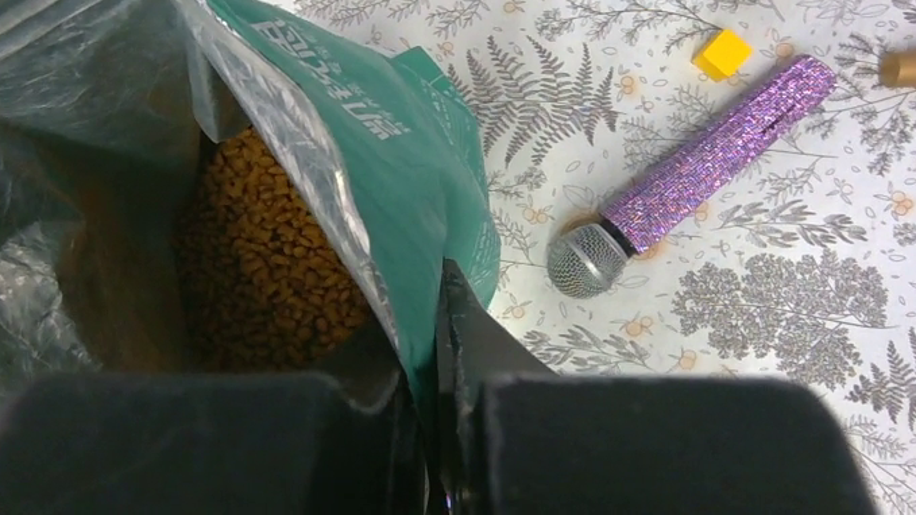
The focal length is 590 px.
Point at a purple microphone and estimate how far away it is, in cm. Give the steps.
Position in the image: (642, 212)
Opposite edges: (554, 285), (833, 74)
Size in pixels = sqrt((833 - 554)^2 + (285 - 74)^2) = 350 px
Actual size: about 24.2 cm
Depth = focal length * actual size / size in pixels = 590 * 24.2 / 350 = 40.8 cm
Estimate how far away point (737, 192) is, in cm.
44.0
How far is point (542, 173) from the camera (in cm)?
45.3
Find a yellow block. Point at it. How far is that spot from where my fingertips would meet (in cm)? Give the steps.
Where the fingertips would meet: pixel (432, 270), depth: about 14.9 cm
Yellow block: pixel (726, 53), depth: about 41.4 cm
Ahead = object depth - fingertip depth = 41.4 - 14.9 = 26.5 cm
Right of the fingertips: about 20.8 cm
Down from the fingertips: about -12.2 cm
Total distance = sqrt(ahead^2 + right^2 + down^2) = sqrt(26.5^2 + 20.8^2 + (-12.2)^2) = 35.8 cm
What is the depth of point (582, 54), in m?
0.447
